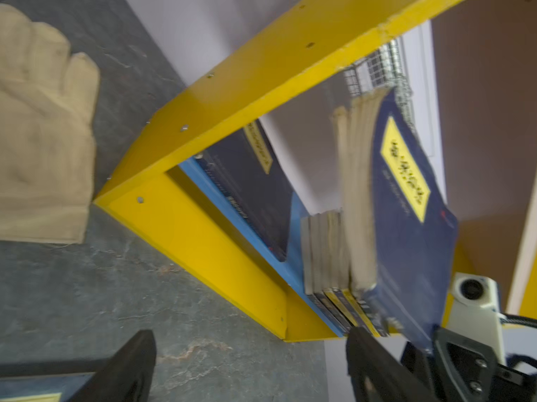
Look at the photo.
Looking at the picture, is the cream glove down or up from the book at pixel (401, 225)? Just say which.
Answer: up
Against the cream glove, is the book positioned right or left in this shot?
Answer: right
